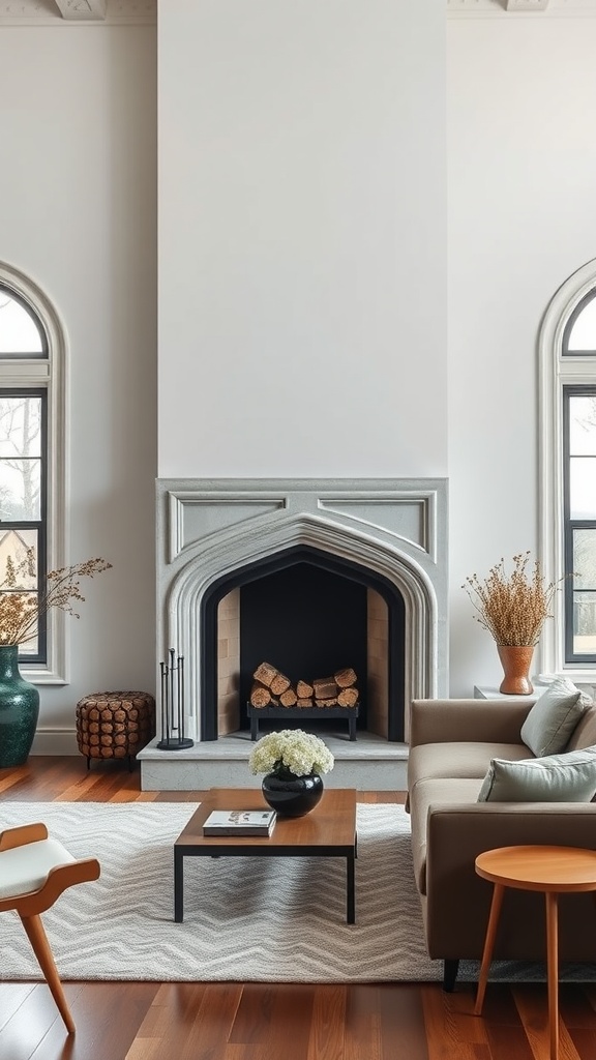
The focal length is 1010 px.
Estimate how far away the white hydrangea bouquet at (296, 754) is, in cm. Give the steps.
Edge pixels: (249, 758), (334, 759)
Physical size ~ 31.8 cm
Size in the image = sqrt((334 - 249)**2 + (759 - 758)**2) = 85 px
Distance from the camera = focal length * physical size / size in the image = 1010 * 31.8 / 85 = 377.9 cm
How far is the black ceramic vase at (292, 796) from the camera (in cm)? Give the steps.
Edge pixels: (262, 793), (323, 793)
Physical size ~ 22.8 cm
Size in the image = 323 - 262 = 61 px
Distance from the camera = focal length * physical size / size in the image = 1010 * 22.8 / 61 = 377.5 cm
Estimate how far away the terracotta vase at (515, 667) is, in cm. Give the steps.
Edge pixels: (515, 646), (515, 696)
Physical size ~ 28.6 cm
Size in the image = 696 - 646 = 50 px
Distance from the camera = focal length * physical size / size in the image = 1010 * 28.6 / 50 = 577.7 cm
